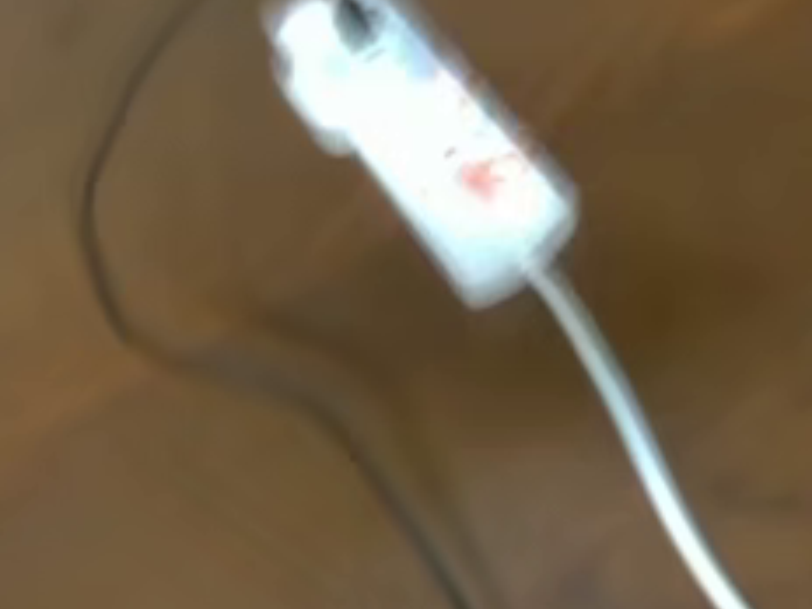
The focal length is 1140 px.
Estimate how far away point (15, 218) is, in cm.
63.5
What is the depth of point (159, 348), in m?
0.56
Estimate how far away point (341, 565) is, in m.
0.47
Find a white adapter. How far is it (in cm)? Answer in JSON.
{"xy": [393, 103], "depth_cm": 56.1}
